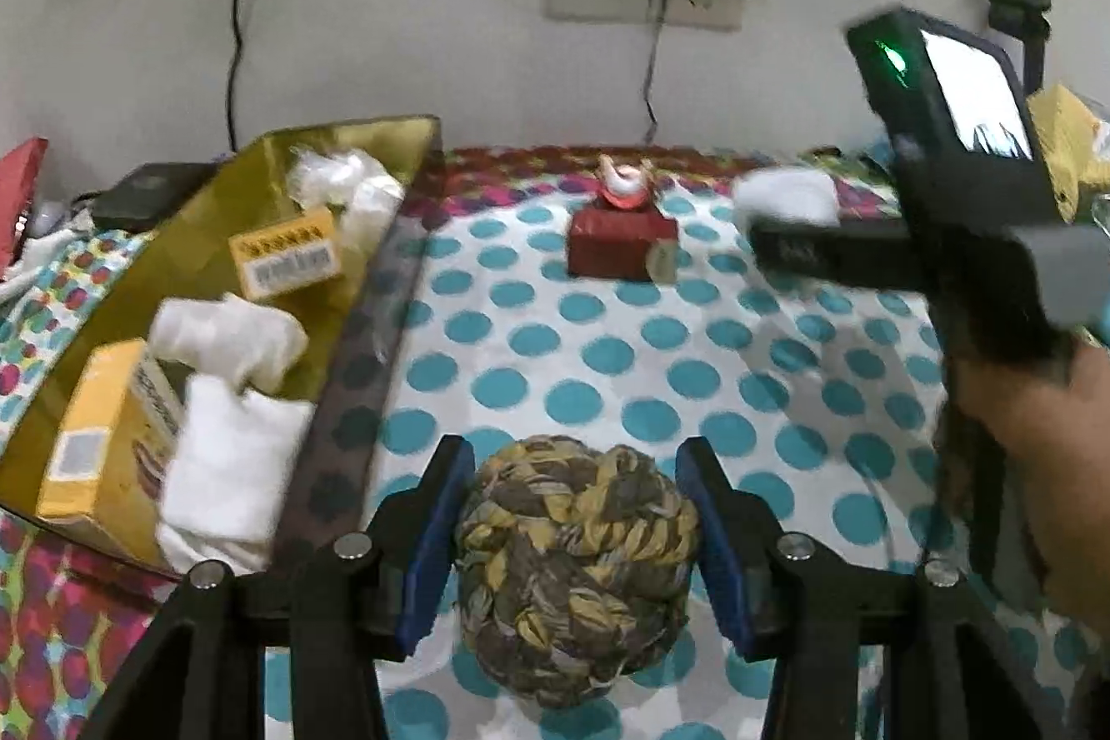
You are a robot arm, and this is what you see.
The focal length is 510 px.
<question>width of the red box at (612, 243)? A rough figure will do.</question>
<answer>38 mm.</answer>
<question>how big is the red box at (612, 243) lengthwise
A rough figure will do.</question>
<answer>59 mm.</answer>
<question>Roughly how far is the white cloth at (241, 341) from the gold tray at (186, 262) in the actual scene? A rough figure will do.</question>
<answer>136 mm.</answer>
